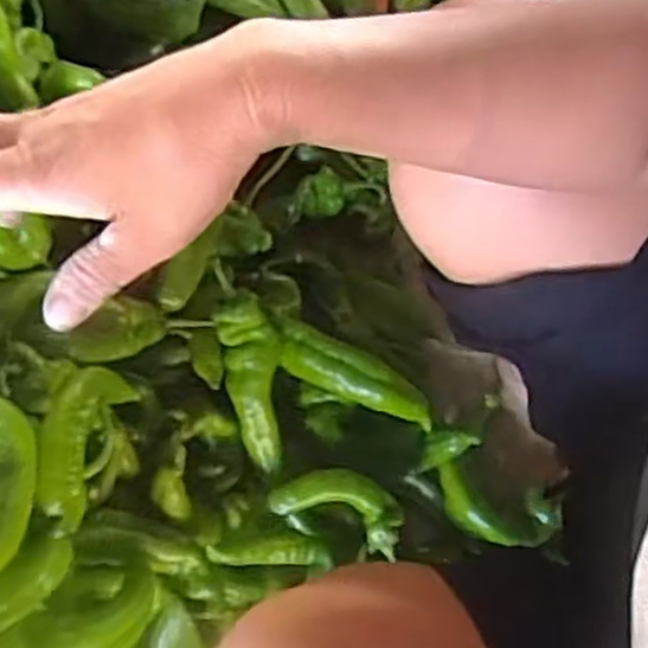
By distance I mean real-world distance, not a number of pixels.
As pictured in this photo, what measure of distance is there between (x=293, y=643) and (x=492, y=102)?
0.760 feet

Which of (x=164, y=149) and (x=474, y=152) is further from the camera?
(x=474, y=152)

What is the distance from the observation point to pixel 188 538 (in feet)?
2.302

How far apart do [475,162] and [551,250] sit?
83mm

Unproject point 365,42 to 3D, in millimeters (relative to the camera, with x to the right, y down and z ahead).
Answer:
(16, -109, 355)

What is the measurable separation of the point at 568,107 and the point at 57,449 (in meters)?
0.374

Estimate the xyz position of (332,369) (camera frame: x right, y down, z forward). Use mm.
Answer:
(7, 38, 748)

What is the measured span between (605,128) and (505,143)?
0.044 m

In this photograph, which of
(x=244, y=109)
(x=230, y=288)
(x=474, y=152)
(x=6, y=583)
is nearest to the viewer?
(x=244, y=109)

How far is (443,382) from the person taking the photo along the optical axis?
0.865 m

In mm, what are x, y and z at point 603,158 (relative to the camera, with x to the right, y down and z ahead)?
(123, -73, 396)

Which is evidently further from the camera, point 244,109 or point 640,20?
point 640,20

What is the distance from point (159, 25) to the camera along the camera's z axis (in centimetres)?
75.7

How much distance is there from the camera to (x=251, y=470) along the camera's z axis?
2.489 ft

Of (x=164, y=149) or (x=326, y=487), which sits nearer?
(x=164, y=149)

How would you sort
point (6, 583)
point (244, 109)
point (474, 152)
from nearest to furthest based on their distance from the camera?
point (244, 109)
point (474, 152)
point (6, 583)

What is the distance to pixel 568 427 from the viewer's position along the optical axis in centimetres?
52.3

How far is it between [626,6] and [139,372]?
50.1 centimetres

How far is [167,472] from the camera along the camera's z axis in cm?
68.7

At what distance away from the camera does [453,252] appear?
0.482 metres

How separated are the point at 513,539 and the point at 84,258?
20.73 inches

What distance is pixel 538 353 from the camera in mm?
494

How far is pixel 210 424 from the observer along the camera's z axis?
74.4 centimetres
